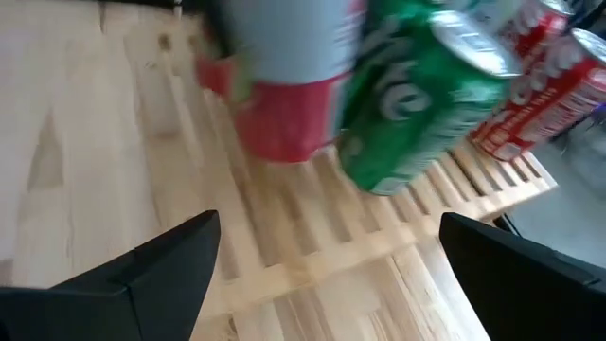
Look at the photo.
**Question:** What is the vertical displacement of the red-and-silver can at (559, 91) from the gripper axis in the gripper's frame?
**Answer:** 28 millimeters up.

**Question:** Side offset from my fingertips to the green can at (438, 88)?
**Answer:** 58 millimeters right.

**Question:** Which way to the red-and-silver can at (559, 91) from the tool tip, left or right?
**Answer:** Right.

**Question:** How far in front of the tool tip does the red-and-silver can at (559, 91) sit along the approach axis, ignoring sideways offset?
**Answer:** 165 millimeters.

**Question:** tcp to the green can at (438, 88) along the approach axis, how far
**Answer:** 70 millimeters.

